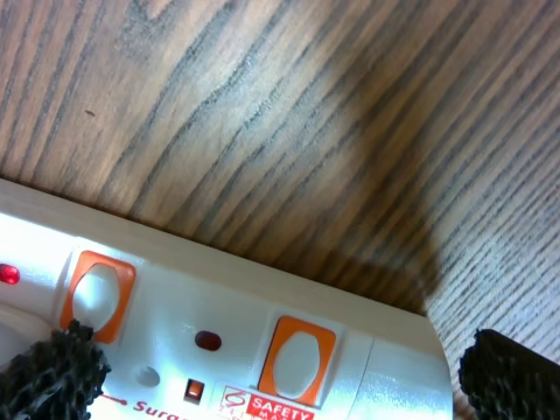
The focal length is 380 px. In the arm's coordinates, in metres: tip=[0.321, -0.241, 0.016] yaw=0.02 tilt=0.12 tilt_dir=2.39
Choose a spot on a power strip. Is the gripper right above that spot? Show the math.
Power strip: at (237, 342)
Where the gripper would land: (288, 347)
Offset right in the image ≈ -0.013 m
Offset up in the image ≈ 0.000 m
Image right, in the arm's axes = (cos(yaw), sin(yaw)) = (cos(0.02), sin(0.02)) = (1.000, 0.020)
Image up, in the arm's axes = (-sin(yaw), cos(yaw)) = (-0.020, 1.000)
Move = offset right × image right + offset up × image up = -0.013 × (1.000, 0.020) + 0.000 × (-0.020, 1.000) = (-0.013, 0.000) m
Goal = tip + move = (0.321, -0.241) + (-0.013, 0.000) = (0.308, -0.241) m
Distance to move = √((-0.013)² + 0.000²) = 0.013 m
Lined up (within 0.02 m)? 0.013 < 0.02, so yes
